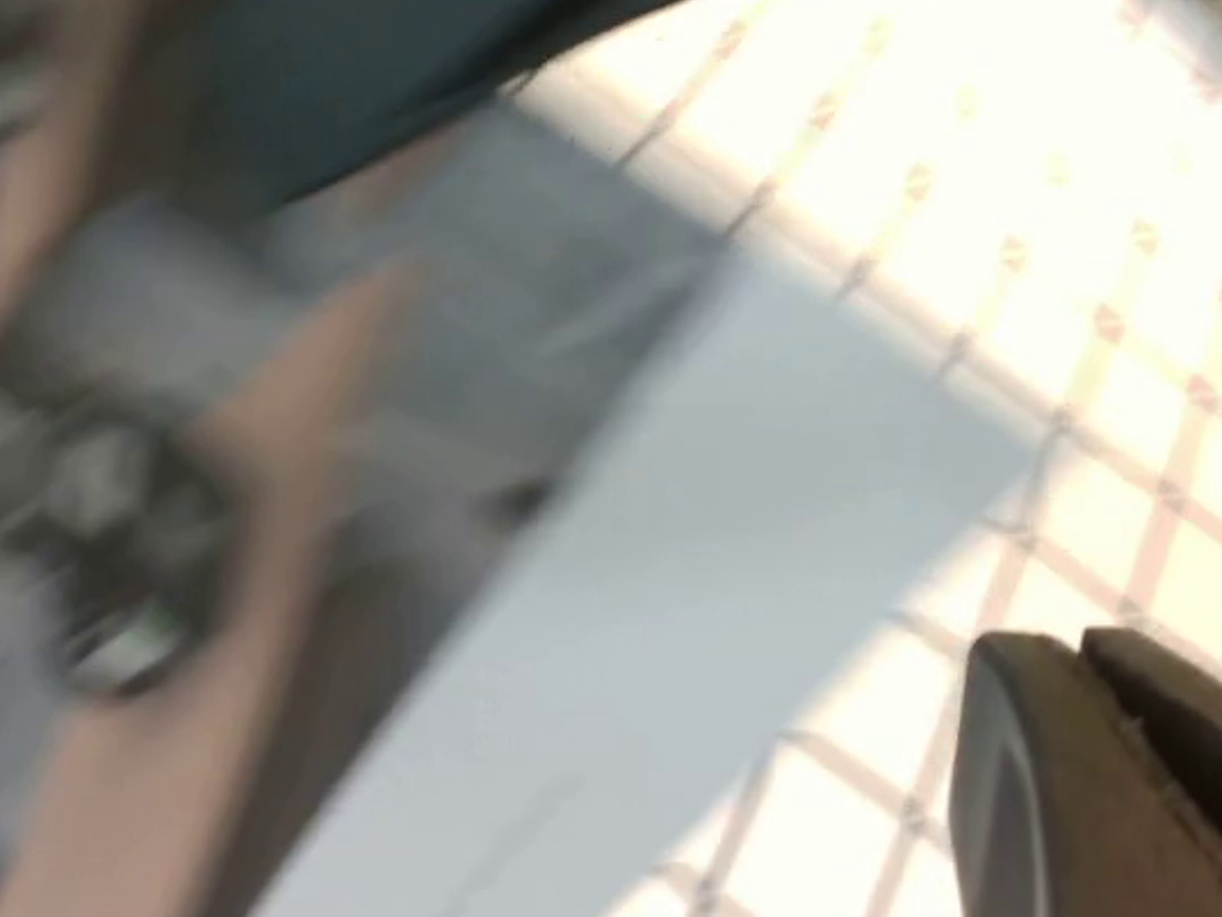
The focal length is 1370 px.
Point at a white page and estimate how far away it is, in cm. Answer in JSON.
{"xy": [783, 471], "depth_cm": 39.6}
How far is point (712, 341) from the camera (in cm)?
40.8
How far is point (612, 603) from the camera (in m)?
0.358
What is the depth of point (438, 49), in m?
0.157
